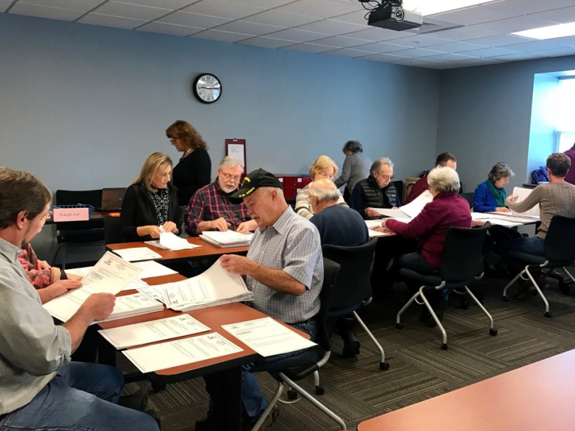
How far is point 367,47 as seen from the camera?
23.0ft

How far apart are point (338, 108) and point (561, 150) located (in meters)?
3.36

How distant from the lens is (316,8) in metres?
4.97

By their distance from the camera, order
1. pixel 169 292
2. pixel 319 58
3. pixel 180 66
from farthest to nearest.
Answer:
pixel 319 58 > pixel 180 66 > pixel 169 292

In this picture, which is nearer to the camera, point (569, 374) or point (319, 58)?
point (569, 374)

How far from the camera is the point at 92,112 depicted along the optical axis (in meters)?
6.10

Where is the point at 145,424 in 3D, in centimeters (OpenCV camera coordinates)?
(-44, 65, 171)

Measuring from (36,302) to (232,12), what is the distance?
4274 millimetres

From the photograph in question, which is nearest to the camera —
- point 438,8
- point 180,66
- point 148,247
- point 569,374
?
point 569,374

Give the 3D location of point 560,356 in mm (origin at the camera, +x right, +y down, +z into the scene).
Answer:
(871, 450, 1731)

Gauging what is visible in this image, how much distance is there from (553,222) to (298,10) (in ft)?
9.65

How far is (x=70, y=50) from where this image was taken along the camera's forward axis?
19.3 feet

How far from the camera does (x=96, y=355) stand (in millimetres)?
2713

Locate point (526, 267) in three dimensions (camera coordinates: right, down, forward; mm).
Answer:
(2155, 469, 4902)

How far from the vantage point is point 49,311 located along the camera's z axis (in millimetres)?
2009

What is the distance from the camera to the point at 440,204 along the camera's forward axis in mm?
4044

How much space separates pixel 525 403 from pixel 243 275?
138 centimetres

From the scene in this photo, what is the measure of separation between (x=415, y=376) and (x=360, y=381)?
37 centimetres

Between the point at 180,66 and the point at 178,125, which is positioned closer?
the point at 178,125

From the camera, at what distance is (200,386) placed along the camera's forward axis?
328 cm

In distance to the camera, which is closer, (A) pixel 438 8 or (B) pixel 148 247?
(B) pixel 148 247

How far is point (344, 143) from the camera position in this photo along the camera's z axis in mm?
8173

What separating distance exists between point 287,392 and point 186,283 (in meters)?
1.13
